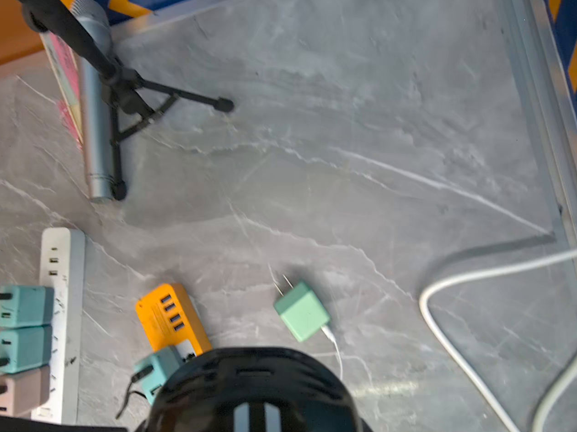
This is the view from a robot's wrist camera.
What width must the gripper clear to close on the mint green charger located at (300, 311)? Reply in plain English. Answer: For the mint green charger located at (300, 311), the width is 4.1 cm.
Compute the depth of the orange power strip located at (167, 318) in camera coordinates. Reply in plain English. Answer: The depth of the orange power strip located at (167, 318) is 33.0 cm.
